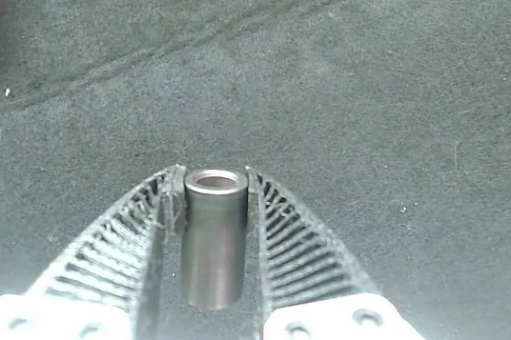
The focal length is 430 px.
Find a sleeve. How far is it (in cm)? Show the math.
Position in the image: (213, 257)
Endpoints: (182, 238), (245, 241)
Span in pixels = √((245 − 182)² + (241 − 238)²) = 63 px
Physical span ≈ 1.8 cm
Depth = focal length × physical span ÷ span in pixels = 430 × 1.8 ÷ 63 = 12.3 cm
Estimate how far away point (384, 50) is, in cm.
20.3
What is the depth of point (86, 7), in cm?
24.0
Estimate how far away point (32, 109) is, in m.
0.234
